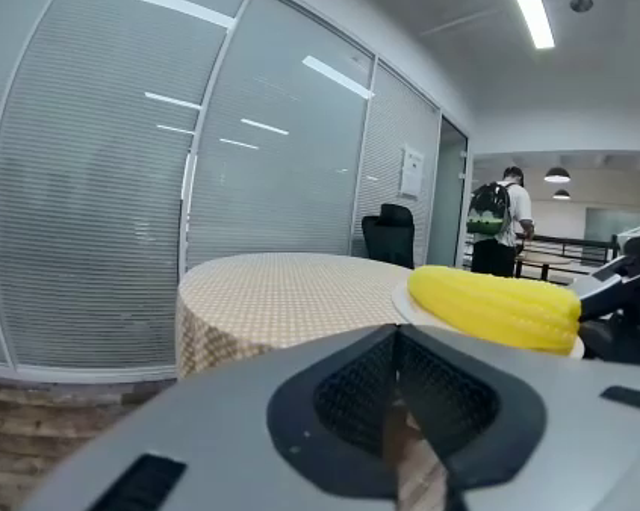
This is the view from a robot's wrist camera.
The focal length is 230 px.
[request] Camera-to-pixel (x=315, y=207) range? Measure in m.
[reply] The scene depth at pixel (x=315, y=207) is 1.37m.
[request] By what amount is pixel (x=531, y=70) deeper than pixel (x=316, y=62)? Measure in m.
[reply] Behind pixel (x=316, y=62), at a greater camera distance, sits pixel (x=531, y=70), by 0.22m.
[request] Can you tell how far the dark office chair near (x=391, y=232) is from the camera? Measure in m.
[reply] The dark office chair near (x=391, y=232) has a depth from the camera of 1.48m.
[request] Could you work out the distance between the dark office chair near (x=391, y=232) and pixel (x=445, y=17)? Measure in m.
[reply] The direct distance between the dark office chair near (x=391, y=232) and pixel (x=445, y=17) works out to 2.08m.
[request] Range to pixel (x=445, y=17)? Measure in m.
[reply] From the lens, pixel (x=445, y=17) is about 1.16m away.
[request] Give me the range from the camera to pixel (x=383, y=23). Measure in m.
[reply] Measured from the camera, pixel (x=383, y=23) is 1.20m away.
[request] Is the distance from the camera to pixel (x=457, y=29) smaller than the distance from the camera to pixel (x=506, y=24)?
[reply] No
